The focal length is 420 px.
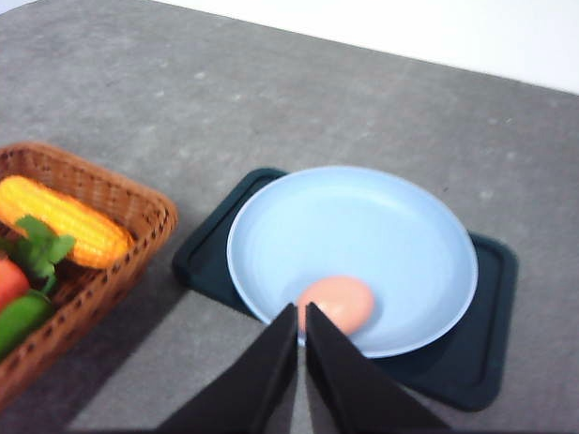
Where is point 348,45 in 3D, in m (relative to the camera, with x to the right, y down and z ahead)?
(0.096, -0.279, 0.686)

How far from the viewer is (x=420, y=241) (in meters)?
0.371

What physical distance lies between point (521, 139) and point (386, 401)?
52.3 centimetres

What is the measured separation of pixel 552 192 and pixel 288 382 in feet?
1.476

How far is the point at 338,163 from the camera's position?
1.540 ft

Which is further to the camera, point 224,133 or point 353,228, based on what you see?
point 224,133

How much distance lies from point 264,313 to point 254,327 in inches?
1.22

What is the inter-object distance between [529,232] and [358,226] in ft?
0.539

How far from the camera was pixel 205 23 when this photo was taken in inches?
28.92

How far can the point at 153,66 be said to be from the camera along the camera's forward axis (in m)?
0.625

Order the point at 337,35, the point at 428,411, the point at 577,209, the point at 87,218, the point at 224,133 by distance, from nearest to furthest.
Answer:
the point at 428,411 < the point at 87,218 < the point at 577,209 < the point at 224,133 < the point at 337,35

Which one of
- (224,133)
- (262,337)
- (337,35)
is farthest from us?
(337,35)

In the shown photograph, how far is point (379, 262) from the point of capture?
1.190 ft

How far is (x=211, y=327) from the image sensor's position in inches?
12.87

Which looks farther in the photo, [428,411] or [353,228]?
[353,228]

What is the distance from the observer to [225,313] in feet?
1.101

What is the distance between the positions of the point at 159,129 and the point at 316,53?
0.291 m

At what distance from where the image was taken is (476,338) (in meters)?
0.318

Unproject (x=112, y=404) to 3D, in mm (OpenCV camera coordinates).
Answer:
(-117, 124, 285)

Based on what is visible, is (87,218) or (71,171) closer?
(87,218)

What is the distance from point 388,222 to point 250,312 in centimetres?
15.2

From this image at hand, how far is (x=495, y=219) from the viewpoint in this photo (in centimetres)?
41.1

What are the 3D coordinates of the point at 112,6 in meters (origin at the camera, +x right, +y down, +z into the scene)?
(-0.323, -0.385, 0.782)
